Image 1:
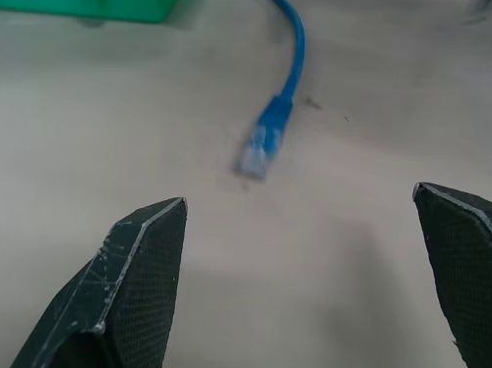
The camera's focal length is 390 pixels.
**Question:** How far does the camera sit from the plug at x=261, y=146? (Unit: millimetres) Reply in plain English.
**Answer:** The plug at x=261, y=146 lies at roughly 148 millimeters from the camera.

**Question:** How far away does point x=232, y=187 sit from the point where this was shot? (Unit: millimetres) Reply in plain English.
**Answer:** From the viewpoint of this photo, point x=232, y=187 is 139 millimeters away.

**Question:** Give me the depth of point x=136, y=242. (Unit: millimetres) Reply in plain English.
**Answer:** The distance between the lens and point x=136, y=242 is 71 millimeters.

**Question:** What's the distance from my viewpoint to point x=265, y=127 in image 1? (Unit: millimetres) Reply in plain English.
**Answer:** Along the camera's viewing axis, point x=265, y=127 in image 1 is 153 millimeters out.

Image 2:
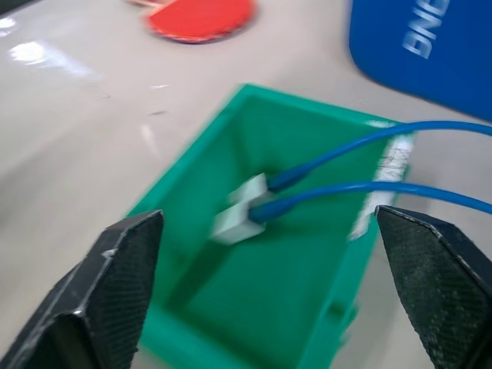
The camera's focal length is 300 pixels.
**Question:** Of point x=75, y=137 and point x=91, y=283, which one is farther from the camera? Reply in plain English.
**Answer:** When point x=91, y=283 and point x=75, y=137 are compared by camera distance, the farther is point x=75, y=137.

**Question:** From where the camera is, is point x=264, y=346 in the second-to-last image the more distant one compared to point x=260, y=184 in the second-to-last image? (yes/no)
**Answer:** no

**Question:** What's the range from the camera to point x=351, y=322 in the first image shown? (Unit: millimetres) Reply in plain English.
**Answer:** The z-distance from the camera to point x=351, y=322 in the first image shown is 103 millimeters.

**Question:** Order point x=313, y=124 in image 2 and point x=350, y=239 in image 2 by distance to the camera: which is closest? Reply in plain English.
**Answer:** Depth-wise, of point x=313, y=124 in image 2 and point x=350, y=239 in image 2, the nearer is point x=350, y=239 in image 2.

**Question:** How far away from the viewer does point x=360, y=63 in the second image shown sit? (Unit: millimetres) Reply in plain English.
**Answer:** The depth of point x=360, y=63 in the second image shown is 306 millimeters.

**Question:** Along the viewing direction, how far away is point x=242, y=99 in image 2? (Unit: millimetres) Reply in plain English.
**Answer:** The range from the camera to point x=242, y=99 in image 2 is 205 millimeters.

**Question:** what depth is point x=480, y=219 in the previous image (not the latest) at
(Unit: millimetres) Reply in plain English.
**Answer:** Point x=480, y=219 in the previous image (not the latest) sits 70 millimeters from the camera.

